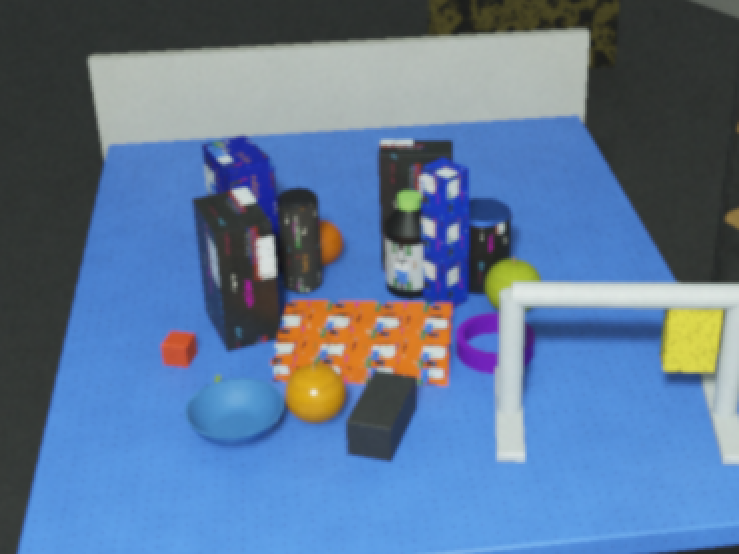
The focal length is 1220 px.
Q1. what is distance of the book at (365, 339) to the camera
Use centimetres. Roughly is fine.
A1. Approx. 147 centimeters.

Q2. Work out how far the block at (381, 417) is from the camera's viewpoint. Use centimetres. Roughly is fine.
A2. Approx. 130 centimeters.

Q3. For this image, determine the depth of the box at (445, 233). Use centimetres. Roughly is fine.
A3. Approx. 149 centimeters.

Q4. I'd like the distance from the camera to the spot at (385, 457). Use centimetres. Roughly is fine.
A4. Approx. 130 centimeters.

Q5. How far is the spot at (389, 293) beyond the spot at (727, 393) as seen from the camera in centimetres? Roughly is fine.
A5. Approx. 28 centimeters.

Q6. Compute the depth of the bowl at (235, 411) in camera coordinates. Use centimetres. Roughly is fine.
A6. Approx. 139 centimeters.

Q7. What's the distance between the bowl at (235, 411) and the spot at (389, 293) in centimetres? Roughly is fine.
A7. Approx. 30 centimeters.

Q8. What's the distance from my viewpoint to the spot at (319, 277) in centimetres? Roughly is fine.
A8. Approx. 160 centimeters.

